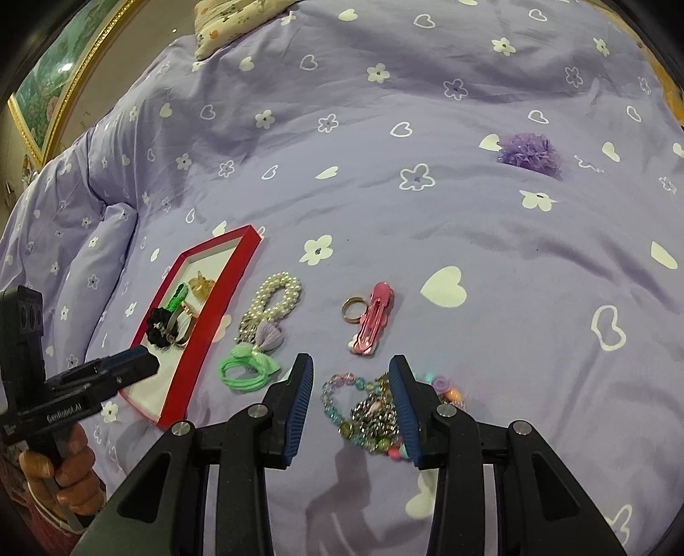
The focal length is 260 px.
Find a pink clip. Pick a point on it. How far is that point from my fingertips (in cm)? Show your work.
Where the fingertips would meet: at (349, 366), depth ≈ 12.9 cm
Pink clip: at (374, 319), depth ≈ 20.1 cm
Ahead = object depth - fingertip depth = 20.1 - 12.9 = 7.2 cm
Right of the fingertips ≈ 1.9 cm
Down from the fingertips ≈ -1.6 cm
Straight-line distance = sqrt(ahead^2 + right^2 + down^2) = sqrt(7.2^2 + 1.9^2 + (-1.6)^2) = 7.6 cm
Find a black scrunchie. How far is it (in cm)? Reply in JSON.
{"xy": [157, 317], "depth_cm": 33.0}
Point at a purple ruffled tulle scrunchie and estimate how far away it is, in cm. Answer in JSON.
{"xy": [528, 151], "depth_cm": 21.3}
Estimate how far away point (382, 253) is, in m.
0.245
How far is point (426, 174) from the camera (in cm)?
28.1
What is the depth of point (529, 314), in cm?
15.3
